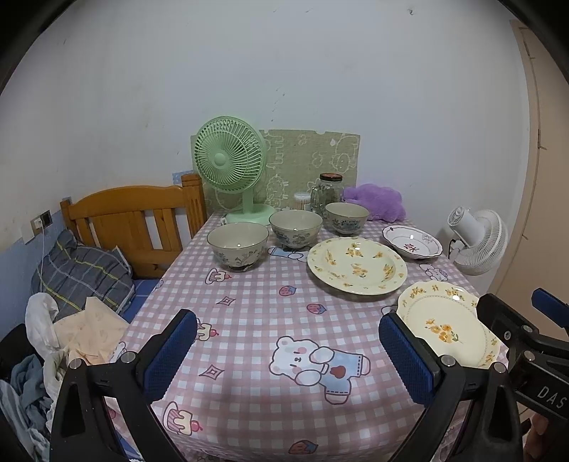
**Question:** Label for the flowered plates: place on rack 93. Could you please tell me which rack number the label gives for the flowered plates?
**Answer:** The label says the flowered plates go on rack 93.

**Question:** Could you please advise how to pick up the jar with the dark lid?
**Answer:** Grip its body gently, keeping it upright.

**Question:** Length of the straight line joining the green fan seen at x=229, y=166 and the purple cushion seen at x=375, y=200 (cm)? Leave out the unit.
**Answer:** 46.7

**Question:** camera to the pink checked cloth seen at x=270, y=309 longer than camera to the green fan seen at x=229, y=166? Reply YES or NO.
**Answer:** NO

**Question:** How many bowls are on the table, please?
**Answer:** Four bowls.

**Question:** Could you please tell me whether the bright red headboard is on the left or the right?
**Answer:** On the left, but it's brown wood.

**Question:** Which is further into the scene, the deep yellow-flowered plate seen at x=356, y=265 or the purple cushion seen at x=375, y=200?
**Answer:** purple cushion

